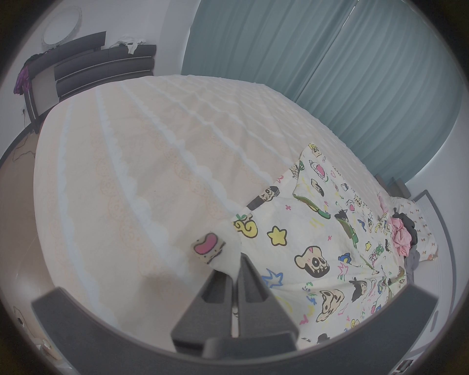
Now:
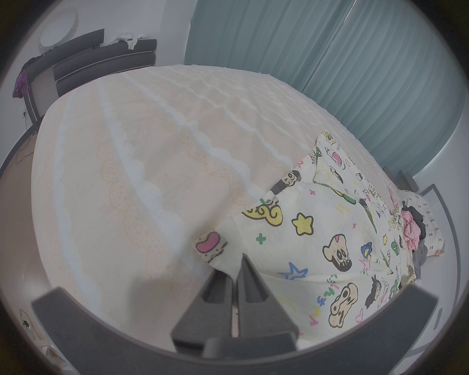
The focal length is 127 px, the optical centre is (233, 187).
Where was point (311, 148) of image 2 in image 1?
[294, 162]
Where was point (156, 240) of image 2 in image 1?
[146, 245]
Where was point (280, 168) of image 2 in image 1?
[258, 184]
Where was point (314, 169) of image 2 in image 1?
[295, 183]
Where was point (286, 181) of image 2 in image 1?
[263, 197]
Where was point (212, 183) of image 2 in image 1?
[194, 199]
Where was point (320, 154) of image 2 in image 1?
[302, 168]
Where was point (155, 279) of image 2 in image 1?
[144, 277]
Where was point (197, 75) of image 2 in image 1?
[191, 87]
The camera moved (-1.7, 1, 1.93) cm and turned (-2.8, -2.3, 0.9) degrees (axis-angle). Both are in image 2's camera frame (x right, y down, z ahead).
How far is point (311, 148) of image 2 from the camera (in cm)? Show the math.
Match in image 1: (294, 162)
Lens distortion: too large to triangulate
Estimated depth ~ 21.3 cm
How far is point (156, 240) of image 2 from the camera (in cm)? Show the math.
Match in image 1: (146, 245)
Lens distortion: too large to triangulate
Estimated depth ~ 7.3 cm
